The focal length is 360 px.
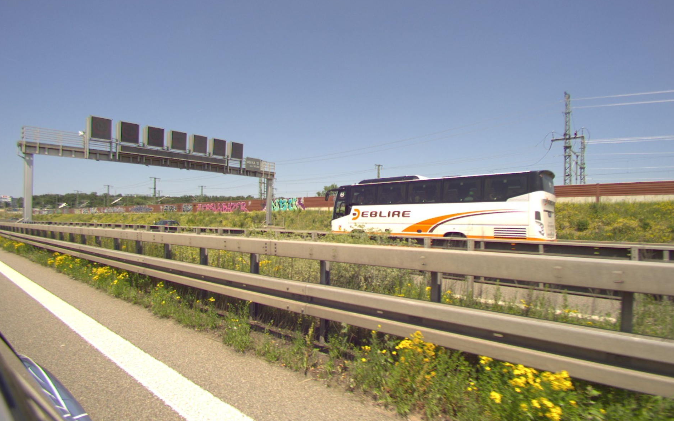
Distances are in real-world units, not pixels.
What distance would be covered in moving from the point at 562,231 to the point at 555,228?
0.22 metres

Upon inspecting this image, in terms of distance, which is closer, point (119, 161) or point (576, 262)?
point (576, 262)

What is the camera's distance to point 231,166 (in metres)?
33.5

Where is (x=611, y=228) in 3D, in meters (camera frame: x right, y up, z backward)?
(8.80, -0.57, -11.52)

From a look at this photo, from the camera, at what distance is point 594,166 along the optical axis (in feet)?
39.0

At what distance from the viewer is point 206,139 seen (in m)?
32.2

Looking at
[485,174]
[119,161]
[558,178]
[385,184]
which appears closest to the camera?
[558,178]

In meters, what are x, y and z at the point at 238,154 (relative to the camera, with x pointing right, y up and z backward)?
(-9.53, 5.26, -34.34)

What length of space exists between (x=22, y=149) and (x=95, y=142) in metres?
4.09

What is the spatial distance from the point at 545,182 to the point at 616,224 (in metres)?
2.44

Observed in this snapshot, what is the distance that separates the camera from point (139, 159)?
2827 cm

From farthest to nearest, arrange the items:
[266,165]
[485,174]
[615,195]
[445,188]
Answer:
1. [266,165]
2. [445,188]
3. [485,174]
4. [615,195]

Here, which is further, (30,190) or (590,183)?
(30,190)

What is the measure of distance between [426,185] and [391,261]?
4.18 meters

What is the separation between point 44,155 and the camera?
78.4 ft

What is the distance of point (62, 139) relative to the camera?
81.0ft

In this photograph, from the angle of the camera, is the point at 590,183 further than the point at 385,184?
No

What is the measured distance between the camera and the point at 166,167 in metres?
30.1

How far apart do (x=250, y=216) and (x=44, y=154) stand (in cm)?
3779

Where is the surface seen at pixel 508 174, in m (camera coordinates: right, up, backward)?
(6.51, 1.32, -13.62)

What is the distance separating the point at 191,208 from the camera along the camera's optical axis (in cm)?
7682

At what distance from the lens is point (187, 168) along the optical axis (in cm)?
3144

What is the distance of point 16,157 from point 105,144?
514 cm
